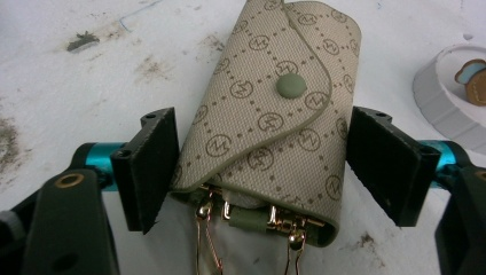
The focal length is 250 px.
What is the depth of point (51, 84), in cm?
12.0
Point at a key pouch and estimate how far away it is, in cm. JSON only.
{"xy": [264, 148], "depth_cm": 8.0}
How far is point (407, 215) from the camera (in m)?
0.068
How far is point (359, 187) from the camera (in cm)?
10.6
